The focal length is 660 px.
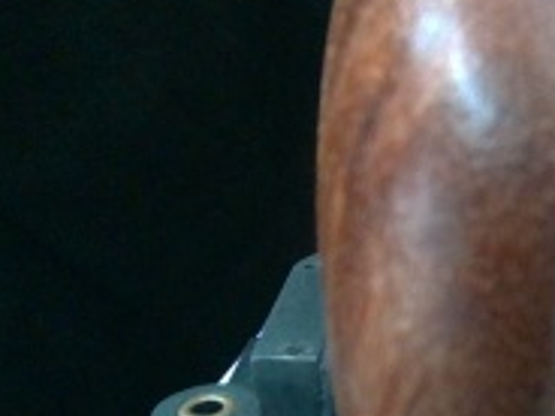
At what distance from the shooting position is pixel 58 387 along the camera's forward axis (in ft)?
4.06

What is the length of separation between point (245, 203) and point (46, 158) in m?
0.35

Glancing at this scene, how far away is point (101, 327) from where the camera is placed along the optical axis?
125.6 cm

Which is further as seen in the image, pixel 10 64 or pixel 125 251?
pixel 125 251

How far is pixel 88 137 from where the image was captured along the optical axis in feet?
3.90

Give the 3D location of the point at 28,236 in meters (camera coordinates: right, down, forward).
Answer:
(-0.397, 0.051, 1.185)

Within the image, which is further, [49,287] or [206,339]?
[206,339]

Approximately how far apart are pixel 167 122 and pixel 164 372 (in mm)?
477

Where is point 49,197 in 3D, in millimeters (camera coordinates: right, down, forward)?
(-362, -13, 1182)

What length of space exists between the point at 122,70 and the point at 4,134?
0.678 feet

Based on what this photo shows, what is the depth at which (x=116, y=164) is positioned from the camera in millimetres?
1213

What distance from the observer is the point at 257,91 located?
1.30m

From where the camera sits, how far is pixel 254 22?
127.8 cm

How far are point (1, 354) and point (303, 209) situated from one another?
0.59m

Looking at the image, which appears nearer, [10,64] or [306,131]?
[10,64]

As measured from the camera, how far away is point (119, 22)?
46.48 inches

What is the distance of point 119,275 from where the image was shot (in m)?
1.25

